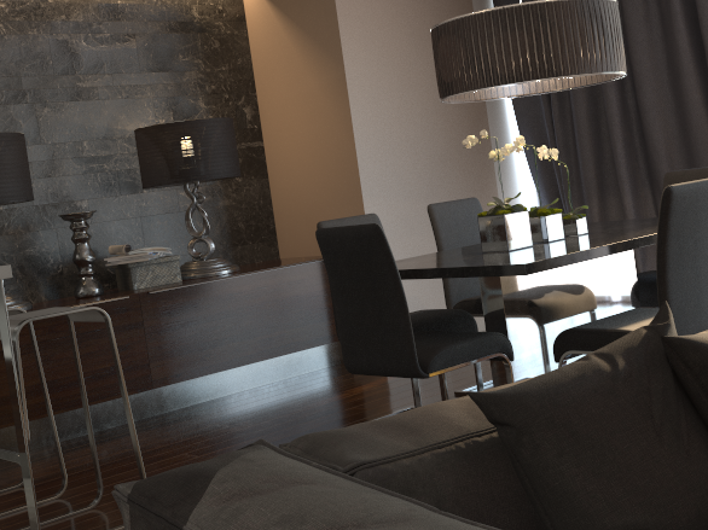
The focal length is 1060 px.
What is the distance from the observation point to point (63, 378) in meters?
5.64

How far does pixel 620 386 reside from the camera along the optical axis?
178cm

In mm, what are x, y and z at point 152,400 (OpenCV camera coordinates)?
(-1100, 740, 5992)

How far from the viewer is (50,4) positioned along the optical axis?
638 centimetres

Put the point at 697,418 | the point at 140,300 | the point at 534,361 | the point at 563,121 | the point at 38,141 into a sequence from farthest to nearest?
the point at 563,121, the point at 38,141, the point at 140,300, the point at 534,361, the point at 697,418

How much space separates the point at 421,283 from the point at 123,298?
1978 millimetres

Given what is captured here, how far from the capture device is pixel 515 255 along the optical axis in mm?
4000

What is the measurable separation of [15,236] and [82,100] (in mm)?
916

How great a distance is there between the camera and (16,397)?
3544 mm

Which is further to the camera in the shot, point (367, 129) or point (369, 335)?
point (367, 129)

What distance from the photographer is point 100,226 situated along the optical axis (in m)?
6.55

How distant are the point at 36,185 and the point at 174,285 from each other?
1.02 m

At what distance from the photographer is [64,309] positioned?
394 cm

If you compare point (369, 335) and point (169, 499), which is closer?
point (169, 499)

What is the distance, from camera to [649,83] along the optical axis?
22.2 ft

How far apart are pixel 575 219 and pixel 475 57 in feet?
2.88

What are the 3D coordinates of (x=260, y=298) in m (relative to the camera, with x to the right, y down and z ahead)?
(-0.55, 0.20, 6.41)

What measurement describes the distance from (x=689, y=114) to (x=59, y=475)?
428 centimetres

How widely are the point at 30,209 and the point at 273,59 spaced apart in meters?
1.86

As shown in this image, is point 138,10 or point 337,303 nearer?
point 337,303

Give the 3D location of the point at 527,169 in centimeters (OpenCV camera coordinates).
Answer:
(128, -71, 776)

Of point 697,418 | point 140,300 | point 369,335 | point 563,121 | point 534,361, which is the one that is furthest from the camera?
point 563,121

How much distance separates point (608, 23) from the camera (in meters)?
4.16
